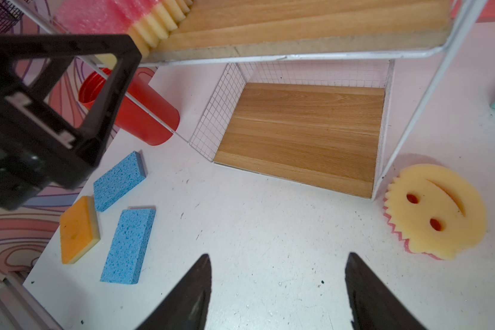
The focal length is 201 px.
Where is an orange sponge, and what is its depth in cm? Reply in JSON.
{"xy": [79, 229], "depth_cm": 42.2}
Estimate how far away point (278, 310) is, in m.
0.277
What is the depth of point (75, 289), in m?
0.387
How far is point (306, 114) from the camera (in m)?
0.381
